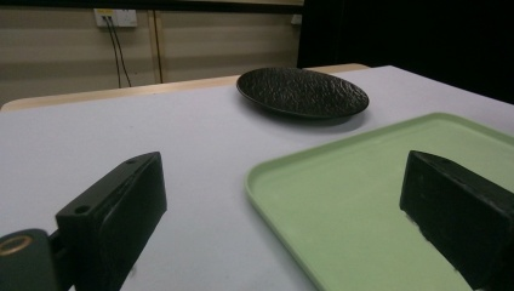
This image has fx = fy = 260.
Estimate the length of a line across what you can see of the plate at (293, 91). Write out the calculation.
Physical size: about 20.1 cm
Edges: (238, 81), (367, 104)
Apparent size = sqrt((367 - 238)^2 + (104 - 81)^2) = 131 px
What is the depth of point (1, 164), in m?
0.242
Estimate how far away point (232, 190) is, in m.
0.240
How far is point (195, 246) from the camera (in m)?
0.187
